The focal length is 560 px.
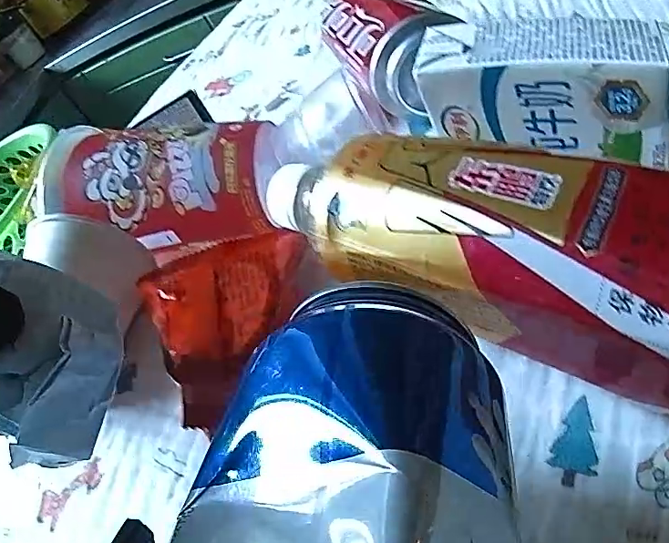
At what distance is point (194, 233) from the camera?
0.266 meters

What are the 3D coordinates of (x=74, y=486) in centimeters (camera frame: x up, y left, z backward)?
(-9.9, 12.6, -23.4)

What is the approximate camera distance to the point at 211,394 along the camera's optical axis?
0.194m

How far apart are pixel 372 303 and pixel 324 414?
3.0 centimetres

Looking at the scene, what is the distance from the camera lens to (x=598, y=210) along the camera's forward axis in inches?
5.76

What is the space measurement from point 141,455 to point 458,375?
176mm

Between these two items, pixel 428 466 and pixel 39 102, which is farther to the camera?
pixel 39 102

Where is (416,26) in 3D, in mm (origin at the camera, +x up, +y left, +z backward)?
(122, -40, -256)

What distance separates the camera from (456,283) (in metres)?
0.170

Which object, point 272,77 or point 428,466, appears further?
point 272,77

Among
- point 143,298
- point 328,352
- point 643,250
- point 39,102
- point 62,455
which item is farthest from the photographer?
point 39,102

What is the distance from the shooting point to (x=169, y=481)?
0.712ft

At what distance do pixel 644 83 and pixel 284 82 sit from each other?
0.266m

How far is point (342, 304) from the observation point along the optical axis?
0.399ft

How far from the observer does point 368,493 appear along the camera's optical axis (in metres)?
0.084

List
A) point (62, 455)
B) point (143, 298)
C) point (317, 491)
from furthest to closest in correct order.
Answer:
point (143, 298), point (62, 455), point (317, 491)

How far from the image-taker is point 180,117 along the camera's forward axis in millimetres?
347

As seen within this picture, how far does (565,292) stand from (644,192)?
3.9 centimetres

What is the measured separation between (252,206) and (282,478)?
18.0 centimetres

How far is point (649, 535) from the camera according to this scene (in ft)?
0.461

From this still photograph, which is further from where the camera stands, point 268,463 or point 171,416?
point 171,416

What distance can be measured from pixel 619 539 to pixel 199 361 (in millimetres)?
156

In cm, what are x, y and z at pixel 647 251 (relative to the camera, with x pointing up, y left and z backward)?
(0.9, -8.3, -13.3)
